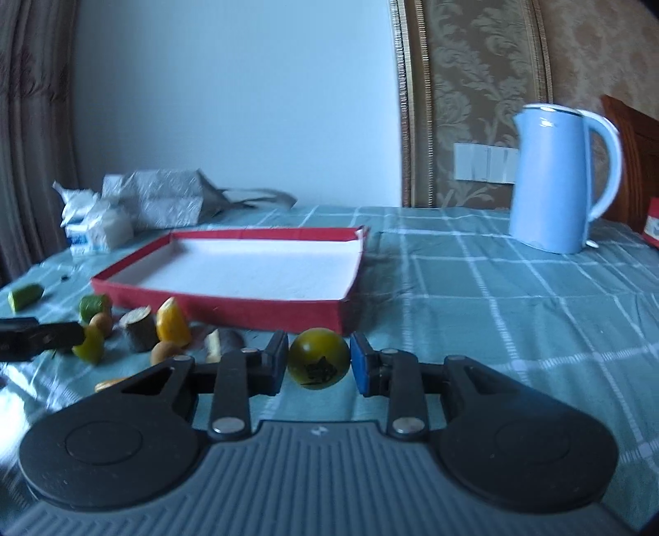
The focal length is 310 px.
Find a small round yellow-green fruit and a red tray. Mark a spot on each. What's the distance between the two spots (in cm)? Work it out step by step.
Small round yellow-green fruit: pixel (317, 351), depth ≈ 12.6 cm
Red tray: pixel (223, 303), depth ≈ 25.7 cm
Difference in the image plane ≈ 8.2 cm
Depth difference = 25.7 - 12.6 = 13.1 cm
Distance = sqrt(difference in the image plane^2 + depth difference^2) = sqrt(8.2^2 + 13.1^2) = 15.5 cm
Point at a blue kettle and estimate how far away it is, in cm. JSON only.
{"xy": [564, 182], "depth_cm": 34.6}
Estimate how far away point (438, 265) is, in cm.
36.7
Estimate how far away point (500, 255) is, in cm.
38.4
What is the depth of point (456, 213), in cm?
58.5
